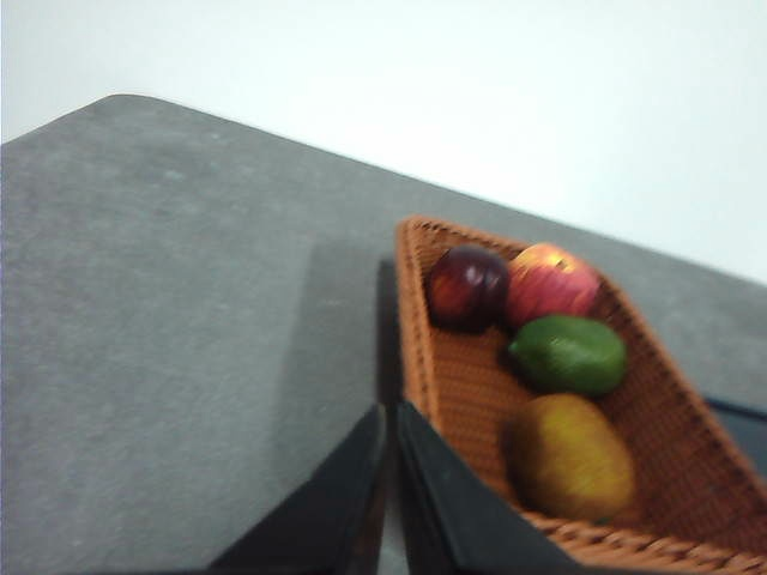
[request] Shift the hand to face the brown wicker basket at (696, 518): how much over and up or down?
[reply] 16.1 cm right / 14.6 cm down
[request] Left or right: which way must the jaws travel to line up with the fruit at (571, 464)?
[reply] right
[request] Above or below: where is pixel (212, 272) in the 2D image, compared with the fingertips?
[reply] above
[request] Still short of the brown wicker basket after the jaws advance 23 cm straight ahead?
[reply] no
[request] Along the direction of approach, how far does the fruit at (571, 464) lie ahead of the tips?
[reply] 12.0 cm
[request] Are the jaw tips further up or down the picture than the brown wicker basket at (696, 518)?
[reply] up
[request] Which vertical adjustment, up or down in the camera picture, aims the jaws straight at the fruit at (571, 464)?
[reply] down
